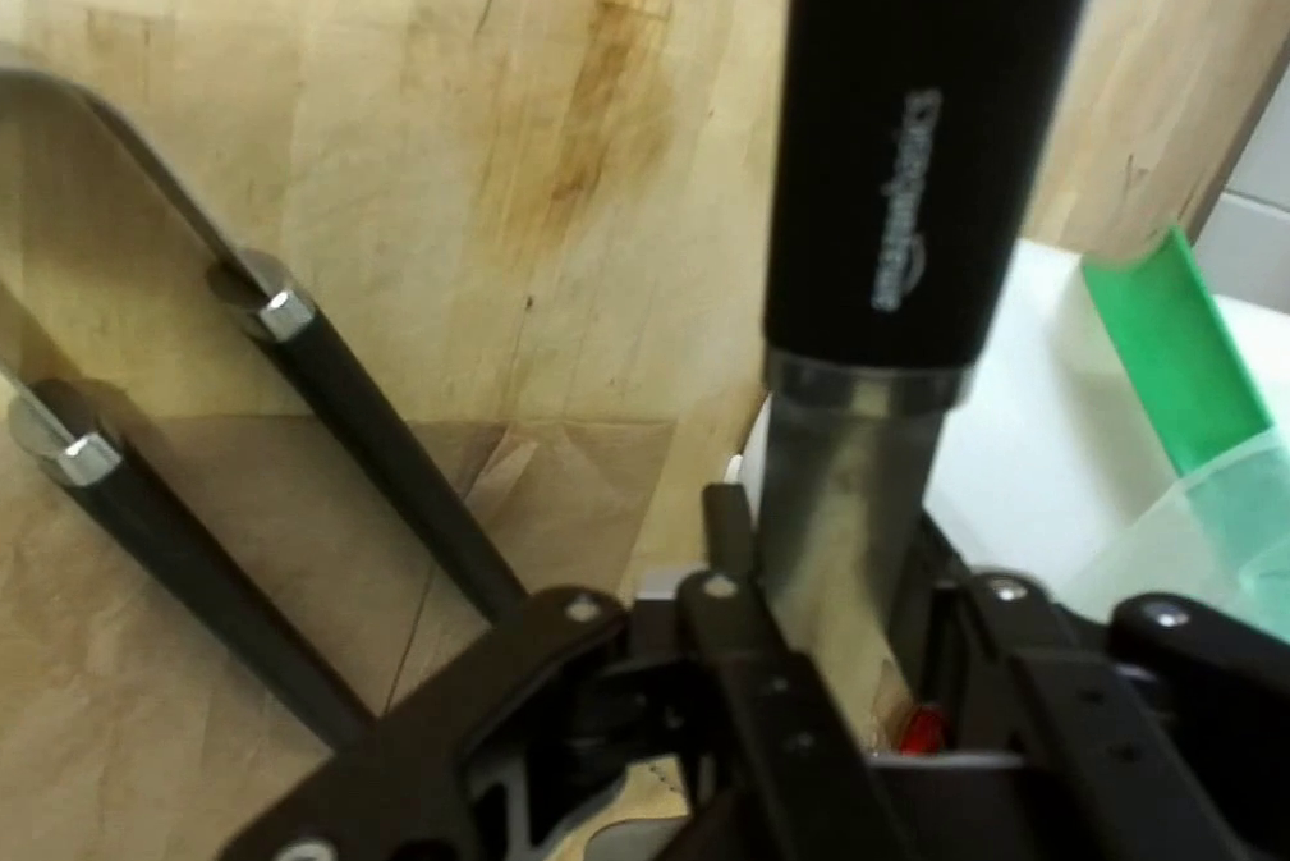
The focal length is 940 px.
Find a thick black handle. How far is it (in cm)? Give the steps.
Position in the image: (923, 58)
Endpoints: (778, 157), (1033, 177)
Span in pixels = sqrt((1033 - 778)^2 + (177 - 157)^2) = 256 px
True span: about 2.8 cm
Depth = focal length * true span / span in pixels = 940 * 2.8 / 256 = 10.3 cm
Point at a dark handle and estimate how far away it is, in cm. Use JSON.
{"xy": [315, 361], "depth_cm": 18.8}
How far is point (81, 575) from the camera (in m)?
0.205
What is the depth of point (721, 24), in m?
0.252
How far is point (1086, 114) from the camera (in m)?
0.411
